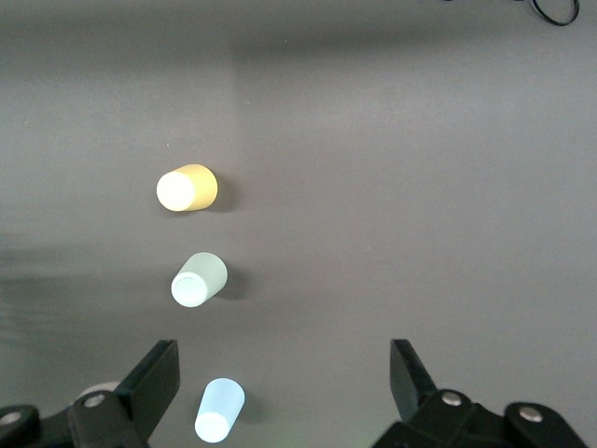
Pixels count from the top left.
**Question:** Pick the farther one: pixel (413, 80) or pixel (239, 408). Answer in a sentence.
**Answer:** My answer is pixel (239, 408).

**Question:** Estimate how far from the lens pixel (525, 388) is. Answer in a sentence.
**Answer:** I'd say 642 millimeters.

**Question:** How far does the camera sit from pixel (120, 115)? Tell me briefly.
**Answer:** Around 582 millimeters.

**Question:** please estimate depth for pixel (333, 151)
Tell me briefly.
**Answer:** 579 millimeters.

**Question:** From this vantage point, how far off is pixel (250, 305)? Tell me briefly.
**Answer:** Estimated at 634 millimeters.

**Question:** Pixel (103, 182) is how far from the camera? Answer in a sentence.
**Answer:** I'd say 604 millimeters.

